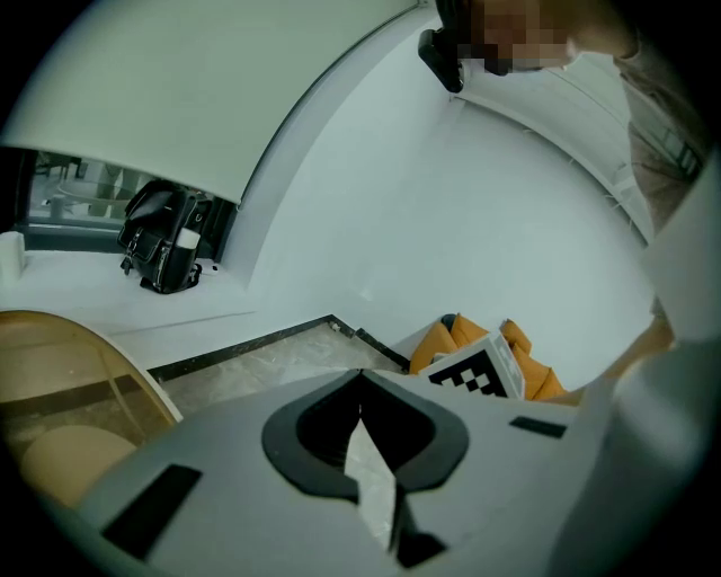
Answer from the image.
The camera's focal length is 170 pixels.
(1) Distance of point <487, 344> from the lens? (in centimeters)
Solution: 10.6
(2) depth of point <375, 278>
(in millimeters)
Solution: 1442
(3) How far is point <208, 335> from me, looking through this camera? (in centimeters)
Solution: 50.4
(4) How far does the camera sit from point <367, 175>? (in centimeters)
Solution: 82.1
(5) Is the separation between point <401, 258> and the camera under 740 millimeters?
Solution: No.
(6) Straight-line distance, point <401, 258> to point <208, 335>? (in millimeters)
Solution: 1323
